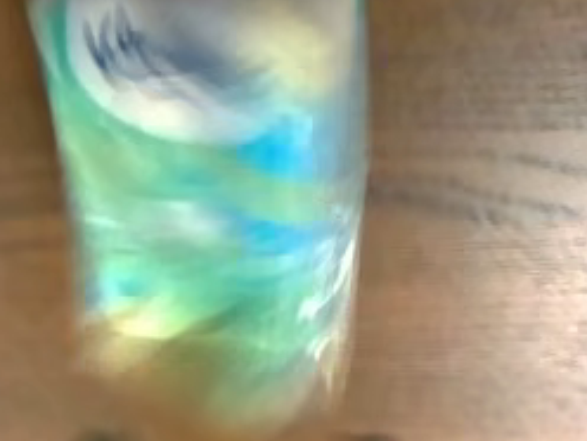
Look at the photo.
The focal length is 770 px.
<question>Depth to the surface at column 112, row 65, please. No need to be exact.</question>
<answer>4 inches from the camera.</answer>
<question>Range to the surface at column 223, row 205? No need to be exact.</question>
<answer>The surface at column 223, row 205 sits about 5 inches away.</answer>
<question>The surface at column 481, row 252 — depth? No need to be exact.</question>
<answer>Roughly 7 inches.</answer>
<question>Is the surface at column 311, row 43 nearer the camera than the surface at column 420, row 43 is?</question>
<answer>yes</answer>
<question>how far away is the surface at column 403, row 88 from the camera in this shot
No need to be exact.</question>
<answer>It's roughly 6 inches from the lens.</answer>
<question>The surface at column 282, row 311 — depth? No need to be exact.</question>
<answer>6 inches.</answer>
